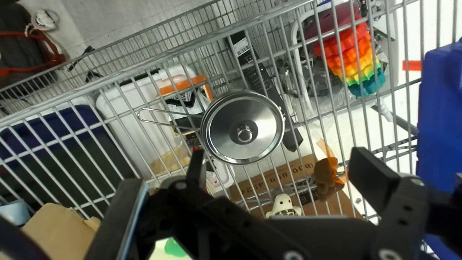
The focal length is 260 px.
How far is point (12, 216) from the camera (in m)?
0.344
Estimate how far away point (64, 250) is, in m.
0.347
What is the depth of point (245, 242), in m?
0.079
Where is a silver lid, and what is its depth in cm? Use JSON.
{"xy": [243, 120], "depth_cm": 30.7}
